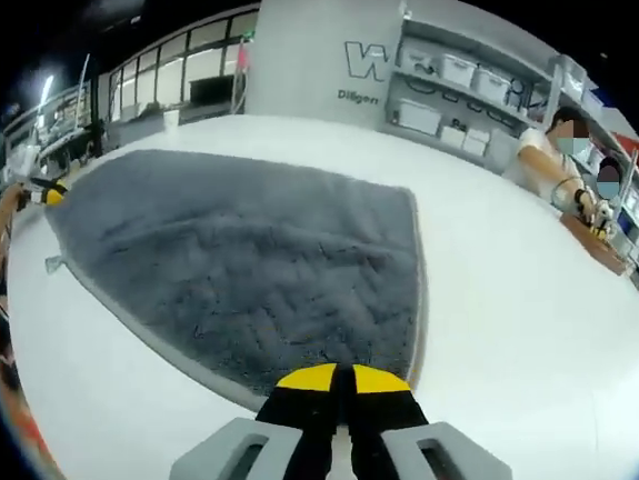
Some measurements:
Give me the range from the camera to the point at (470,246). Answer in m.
Around 0.25 metres.
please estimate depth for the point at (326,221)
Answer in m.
Around 0.23 metres.
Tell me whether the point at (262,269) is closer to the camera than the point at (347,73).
Yes.
